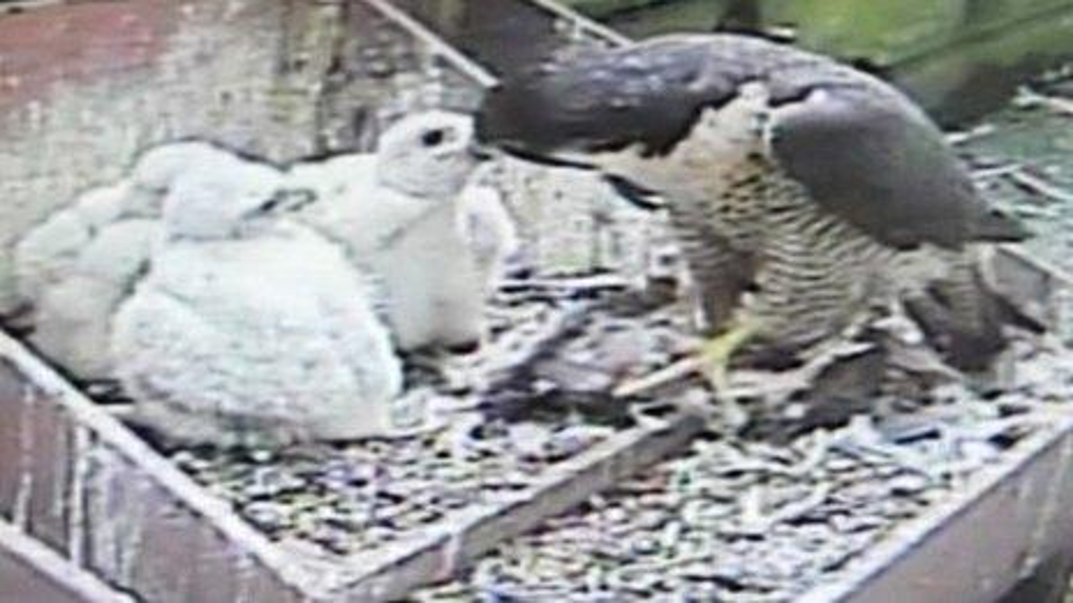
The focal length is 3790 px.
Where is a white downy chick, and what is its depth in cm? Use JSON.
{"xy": [250, 324], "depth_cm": 249.2}
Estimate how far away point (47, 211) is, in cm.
270.5
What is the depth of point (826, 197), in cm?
263.9
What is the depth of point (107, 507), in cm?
239.2
